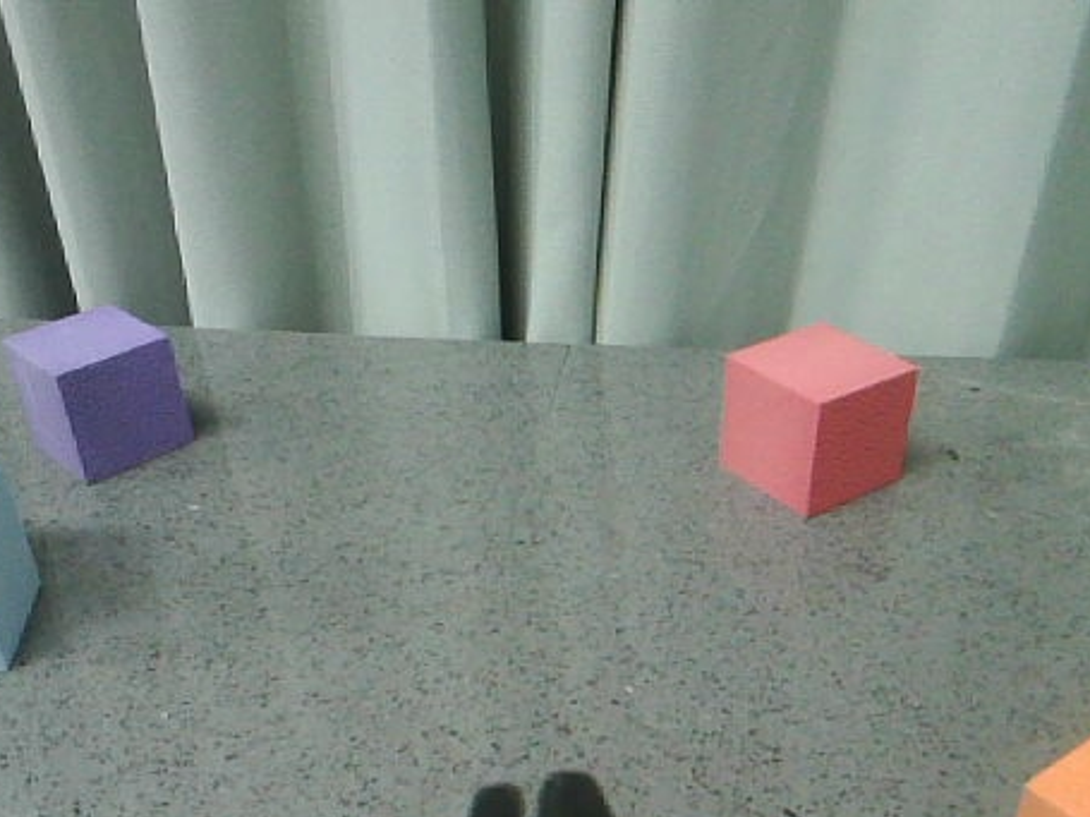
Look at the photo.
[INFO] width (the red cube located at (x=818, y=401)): 8.2 cm.
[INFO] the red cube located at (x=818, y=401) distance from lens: 50.6 cm.
